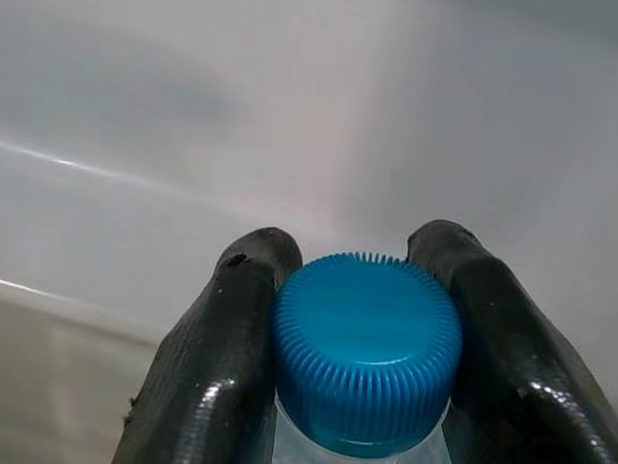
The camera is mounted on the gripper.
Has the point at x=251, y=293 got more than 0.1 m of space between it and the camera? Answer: no
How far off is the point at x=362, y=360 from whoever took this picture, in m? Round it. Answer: About 0.06 m.
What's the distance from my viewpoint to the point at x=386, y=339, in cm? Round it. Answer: The point at x=386, y=339 sits about 7 cm away.
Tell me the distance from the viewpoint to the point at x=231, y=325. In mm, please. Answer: Maybe 64 mm.
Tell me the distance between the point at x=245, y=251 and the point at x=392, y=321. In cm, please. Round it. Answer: Estimated: 3 cm.
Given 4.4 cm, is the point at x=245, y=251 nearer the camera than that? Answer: no
